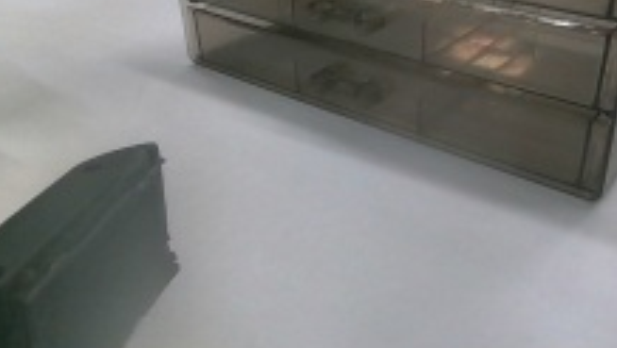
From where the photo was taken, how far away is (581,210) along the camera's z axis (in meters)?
0.218

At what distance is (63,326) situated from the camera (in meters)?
0.069

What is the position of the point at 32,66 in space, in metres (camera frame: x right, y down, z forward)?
(-0.155, -0.062, 0.363)

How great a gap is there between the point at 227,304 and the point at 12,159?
0.138 metres

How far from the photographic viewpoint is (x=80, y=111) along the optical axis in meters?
0.312

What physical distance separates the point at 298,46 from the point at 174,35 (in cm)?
13.1

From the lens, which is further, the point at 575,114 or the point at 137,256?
the point at 575,114

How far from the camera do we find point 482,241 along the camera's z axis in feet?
0.683

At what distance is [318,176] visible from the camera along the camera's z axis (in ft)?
0.821

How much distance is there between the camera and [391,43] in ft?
0.824

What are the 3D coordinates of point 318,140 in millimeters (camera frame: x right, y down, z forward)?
(5, -15, 274)

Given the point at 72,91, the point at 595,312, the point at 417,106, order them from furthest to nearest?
the point at 72,91, the point at 417,106, the point at 595,312

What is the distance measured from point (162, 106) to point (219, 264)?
0.124 meters

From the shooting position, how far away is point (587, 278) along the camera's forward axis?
0.190 metres

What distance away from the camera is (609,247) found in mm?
200

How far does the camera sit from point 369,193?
238 mm

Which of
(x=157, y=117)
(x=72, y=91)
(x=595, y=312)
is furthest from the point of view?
(x=72, y=91)

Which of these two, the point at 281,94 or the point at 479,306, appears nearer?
the point at 479,306

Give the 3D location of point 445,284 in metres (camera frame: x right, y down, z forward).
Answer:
(0.044, 0.035, 0.194)

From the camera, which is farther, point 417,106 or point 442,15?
point 417,106

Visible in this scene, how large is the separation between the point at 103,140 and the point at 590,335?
0.711 ft

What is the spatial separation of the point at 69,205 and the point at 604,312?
0.159 metres
